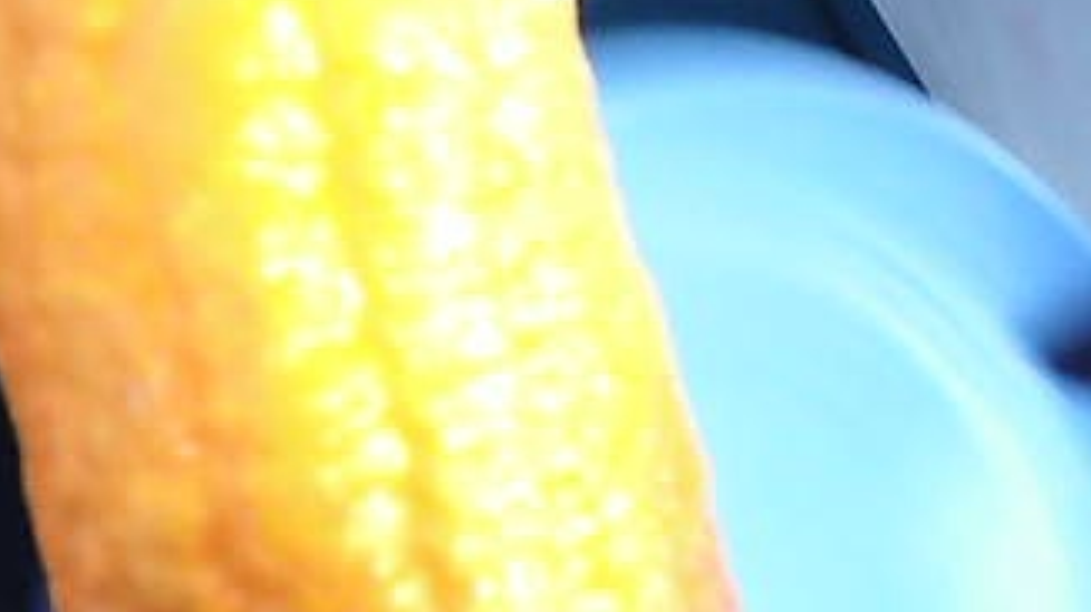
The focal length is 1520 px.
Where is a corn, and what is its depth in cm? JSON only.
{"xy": [309, 282], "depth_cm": 8.4}
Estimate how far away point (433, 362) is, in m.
0.086
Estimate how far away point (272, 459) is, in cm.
8.3
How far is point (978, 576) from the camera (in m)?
0.352
